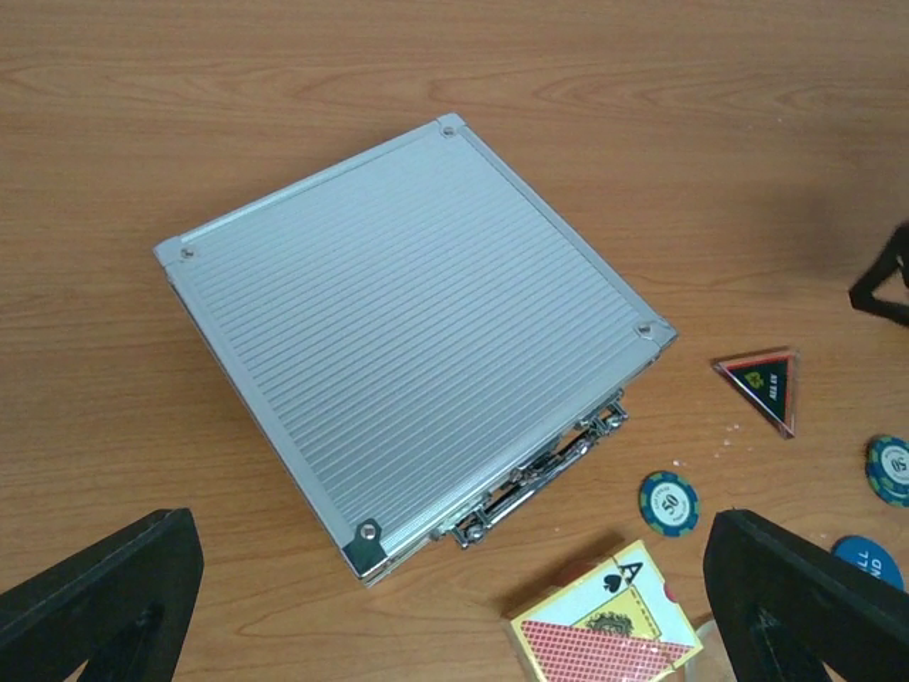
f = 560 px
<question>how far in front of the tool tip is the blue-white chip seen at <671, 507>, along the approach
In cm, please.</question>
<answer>About 20.0 centimeters</answer>
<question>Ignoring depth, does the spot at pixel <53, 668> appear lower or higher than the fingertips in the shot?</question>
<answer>Lower</answer>
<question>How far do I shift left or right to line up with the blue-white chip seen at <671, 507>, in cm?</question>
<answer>Right 13.7 centimeters</answer>
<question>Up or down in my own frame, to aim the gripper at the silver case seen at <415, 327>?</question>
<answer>Down</answer>
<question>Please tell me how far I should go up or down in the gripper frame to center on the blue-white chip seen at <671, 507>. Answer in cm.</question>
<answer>Down 16.7 centimeters</answer>
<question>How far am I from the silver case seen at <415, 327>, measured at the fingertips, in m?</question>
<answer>About 0.193 meters</answer>
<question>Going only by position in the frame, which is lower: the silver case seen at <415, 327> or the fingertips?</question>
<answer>The fingertips</answer>
